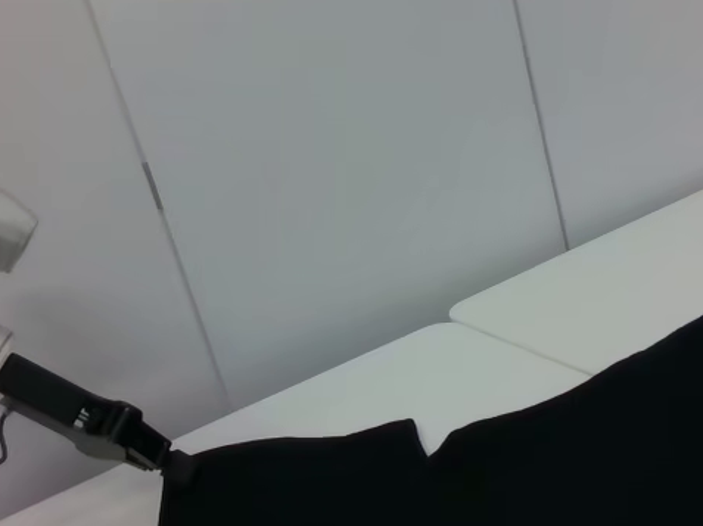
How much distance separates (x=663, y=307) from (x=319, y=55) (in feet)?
1.239

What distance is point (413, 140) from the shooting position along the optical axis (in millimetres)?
878

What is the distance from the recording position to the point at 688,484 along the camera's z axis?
51.8cm

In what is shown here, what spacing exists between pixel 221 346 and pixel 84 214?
17.8 cm

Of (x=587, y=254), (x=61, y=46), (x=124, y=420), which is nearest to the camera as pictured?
(x=124, y=420)

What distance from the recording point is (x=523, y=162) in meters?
0.934

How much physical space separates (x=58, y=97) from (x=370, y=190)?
0.982 feet

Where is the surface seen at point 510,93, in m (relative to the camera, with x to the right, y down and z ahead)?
(0.163, -0.174, 0.910)

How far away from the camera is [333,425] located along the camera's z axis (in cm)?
72.0

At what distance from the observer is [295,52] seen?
0.812 metres

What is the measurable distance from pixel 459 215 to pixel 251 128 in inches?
9.44

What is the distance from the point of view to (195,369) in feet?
2.752

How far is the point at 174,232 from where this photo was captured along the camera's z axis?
0.805 m

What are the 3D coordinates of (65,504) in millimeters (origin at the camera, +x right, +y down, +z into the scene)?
(-228, 193, 726)

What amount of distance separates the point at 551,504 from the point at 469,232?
429 mm

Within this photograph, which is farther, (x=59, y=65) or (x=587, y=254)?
(x=587, y=254)

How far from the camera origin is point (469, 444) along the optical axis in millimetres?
624

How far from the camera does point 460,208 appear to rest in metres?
0.915

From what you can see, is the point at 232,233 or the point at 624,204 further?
the point at 624,204

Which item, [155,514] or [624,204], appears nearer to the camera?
[155,514]

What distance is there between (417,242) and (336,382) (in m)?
0.183

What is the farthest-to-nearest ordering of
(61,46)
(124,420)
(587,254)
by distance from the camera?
(587,254) > (61,46) > (124,420)

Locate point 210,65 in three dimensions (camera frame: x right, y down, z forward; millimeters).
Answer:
(-125, -174, 785)
